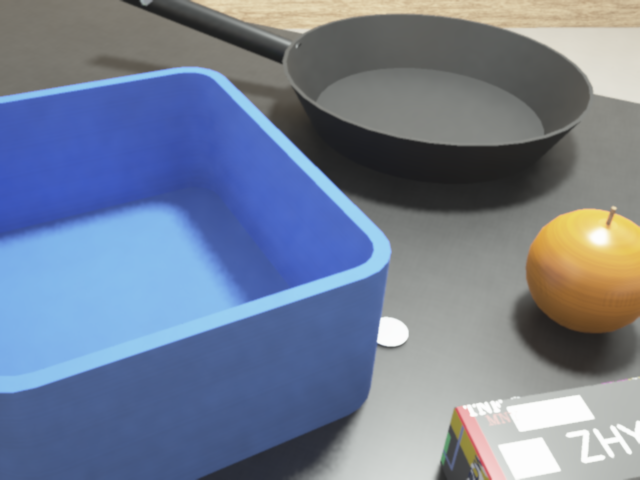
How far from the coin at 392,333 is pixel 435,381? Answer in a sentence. Pixel 435,381 and the coin at 392,333 sit about 1.4 inches from each other.
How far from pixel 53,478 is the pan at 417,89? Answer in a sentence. The pan at 417,89 and pixel 53,478 sit about 18.1 inches from each other.
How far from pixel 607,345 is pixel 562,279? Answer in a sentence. Pixel 562,279 and pixel 607,345 sit about 2.2 inches from each other.
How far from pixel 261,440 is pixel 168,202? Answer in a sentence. Pixel 168,202 and pixel 261,440 sit about 8.0 inches from each other.
